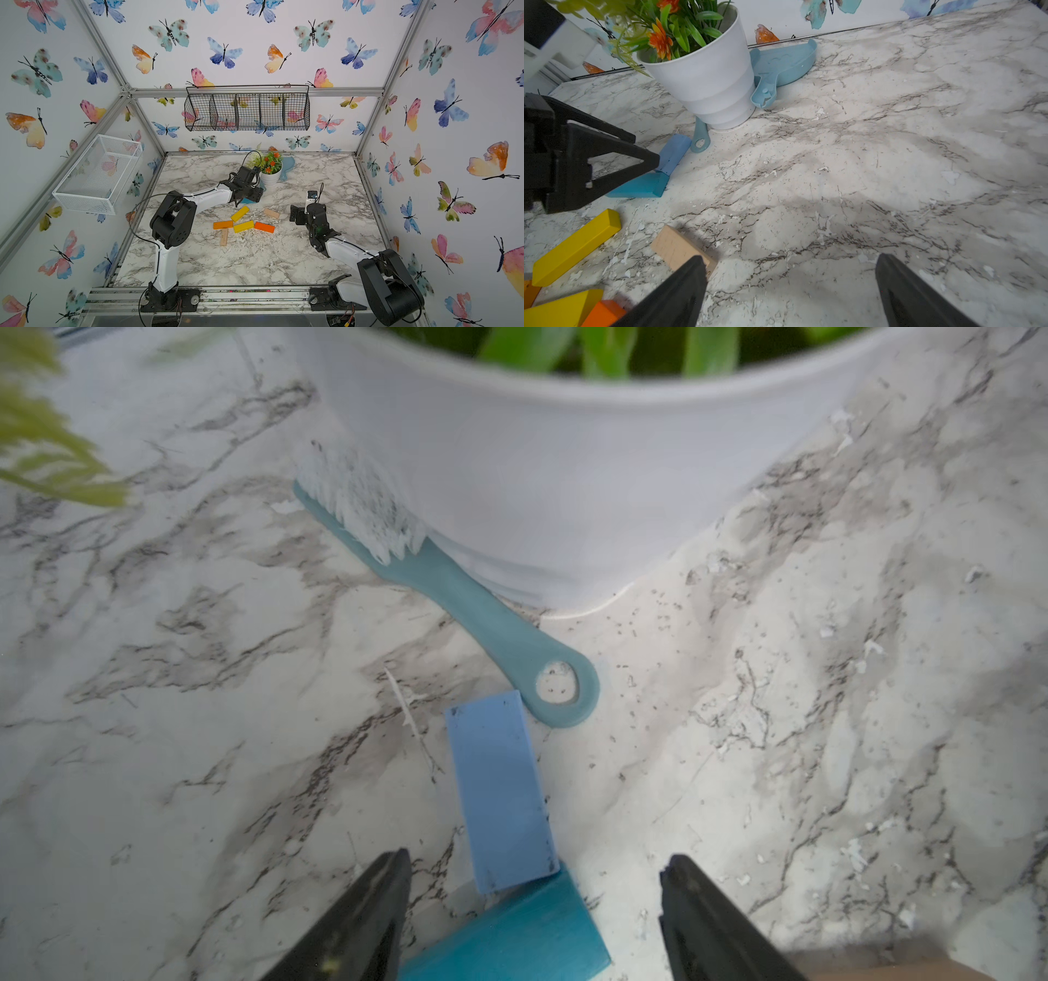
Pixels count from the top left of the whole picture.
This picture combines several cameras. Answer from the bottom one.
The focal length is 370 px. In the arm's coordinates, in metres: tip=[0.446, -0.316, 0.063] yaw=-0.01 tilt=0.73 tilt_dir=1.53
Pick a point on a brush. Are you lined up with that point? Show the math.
Brush: at (470, 599)
Spot straight below the gripper: (526, 843)
Error right in the picture ≈ -0.024 m
Error up in the picture ≈ 0.087 m
Picture right, in the arm's axes = (cos(yaw), sin(yaw)) = (cos(-0.01), sin(-0.01)) = (1.000, -0.010)
Picture up, in the arm's axes = (-sin(yaw), cos(yaw)) = (0.010, 1.000)
Move = error right × picture right + error up × picture up = -0.024 × (1.000, -0.010) + 0.087 × (0.010, 1.000) = (-0.023, 0.087) m
Goal = tip + move = (0.446, -0.316) + (-0.023, 0.087) = (0.423, -0.229) m
Distance to move = √((-0.023)² + 0.087²) = 0.090 m
Lined up (within 0.02 m)? 0.090 ≥ 0.02, so no
